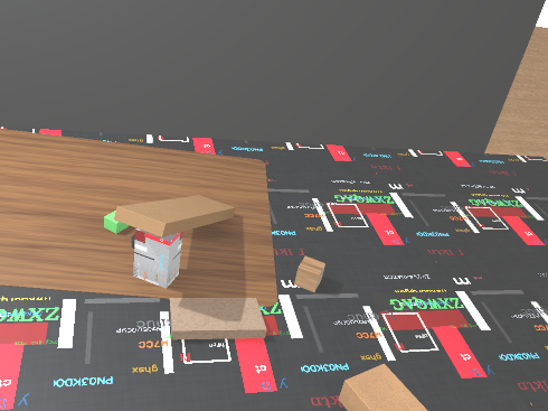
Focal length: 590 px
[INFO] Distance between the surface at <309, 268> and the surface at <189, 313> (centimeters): 17.4
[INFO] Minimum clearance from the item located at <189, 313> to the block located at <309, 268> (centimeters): 6.4
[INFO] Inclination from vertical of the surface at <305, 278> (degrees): 1
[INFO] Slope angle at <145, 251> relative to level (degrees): 90
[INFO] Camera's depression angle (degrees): 32
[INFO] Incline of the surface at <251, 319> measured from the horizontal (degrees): 11
